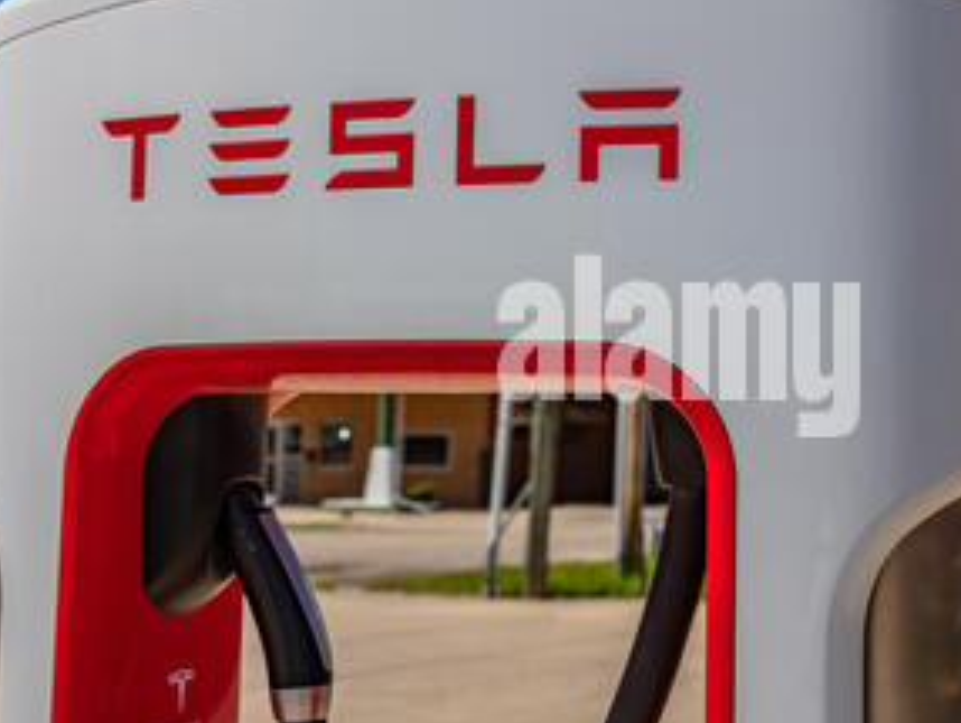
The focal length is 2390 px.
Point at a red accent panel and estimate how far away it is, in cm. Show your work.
Position in the image: (156, 647)
Endpoints: (62, 627), (727, 445)
Size in the image = √((727 − 62)² + (627 − 445)²) = 689 px
Actual size ≈ 68.2 cm
Distance = focal length × actual size / size in the image = 2390 × 68.2 / 689 = 236.6 cm
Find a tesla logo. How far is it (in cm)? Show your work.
Position in the image: (391, 142)
Endpoints: (109, 136), (673, 129)
Size in the image = √((673 − 109)² + (136 − 129)²) = 564 px
Actual size ≈ 51.5 cm
Distance = focal length × actual size / size in the image = 2390 × 51.5 / 564 = 218.2 cm
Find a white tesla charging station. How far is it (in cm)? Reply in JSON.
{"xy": [404, 247], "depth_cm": 217.6}
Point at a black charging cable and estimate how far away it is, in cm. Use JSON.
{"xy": [650, 633], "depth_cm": 230.1}
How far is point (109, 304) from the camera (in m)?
2.277
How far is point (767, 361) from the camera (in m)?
2.115
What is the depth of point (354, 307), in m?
2.192
